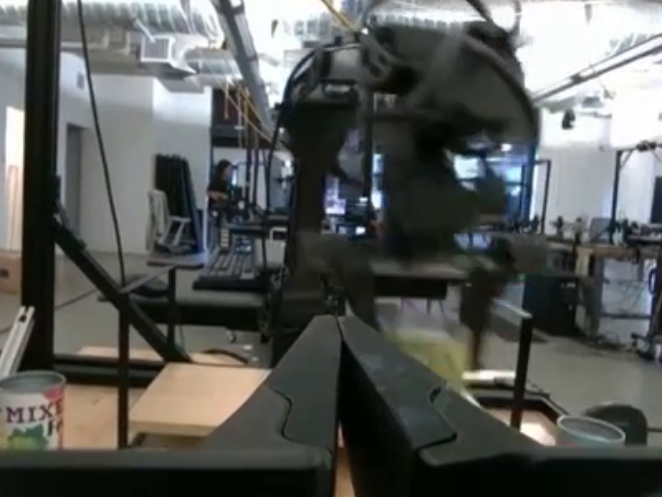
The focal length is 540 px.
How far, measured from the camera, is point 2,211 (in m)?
5.65

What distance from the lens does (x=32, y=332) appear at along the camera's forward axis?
0.73 meters

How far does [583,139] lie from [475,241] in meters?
5.81

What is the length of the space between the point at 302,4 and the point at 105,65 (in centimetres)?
216.3

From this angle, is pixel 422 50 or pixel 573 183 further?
pixel 573 183

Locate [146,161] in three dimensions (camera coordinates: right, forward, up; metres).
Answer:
(-1.922, 5.444, 0.902)

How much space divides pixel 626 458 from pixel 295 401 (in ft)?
0.13

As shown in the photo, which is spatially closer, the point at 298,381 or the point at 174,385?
the point at 298,381

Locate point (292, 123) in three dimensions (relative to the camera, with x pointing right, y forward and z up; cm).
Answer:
(-5.0, 67.3, 15.7)

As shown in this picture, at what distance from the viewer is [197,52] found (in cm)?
537.6

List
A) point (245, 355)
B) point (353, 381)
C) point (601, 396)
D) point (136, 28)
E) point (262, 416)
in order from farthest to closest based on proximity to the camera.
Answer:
point (136, 28) → point (601, 396) → point (245, 355) → point (353, 381) → point (262, 416)

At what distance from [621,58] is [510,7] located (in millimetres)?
1088

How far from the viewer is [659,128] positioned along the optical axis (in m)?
5.52

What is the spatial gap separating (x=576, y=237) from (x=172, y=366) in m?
5.15

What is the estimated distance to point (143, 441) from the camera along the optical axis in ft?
1.88

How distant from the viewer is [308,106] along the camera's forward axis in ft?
2.17

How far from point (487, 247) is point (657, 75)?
6.11 meters

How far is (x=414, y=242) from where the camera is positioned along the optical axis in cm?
40.7

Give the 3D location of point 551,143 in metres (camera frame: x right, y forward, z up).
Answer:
(2.216, 5.591, 1.063)

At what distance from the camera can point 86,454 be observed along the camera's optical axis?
0.03 metres

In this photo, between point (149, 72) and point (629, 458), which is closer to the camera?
point (629, 458)

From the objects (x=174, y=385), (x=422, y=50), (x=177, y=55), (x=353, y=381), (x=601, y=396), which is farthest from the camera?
(x=177, y=55)

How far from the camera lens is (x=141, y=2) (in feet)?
15.41
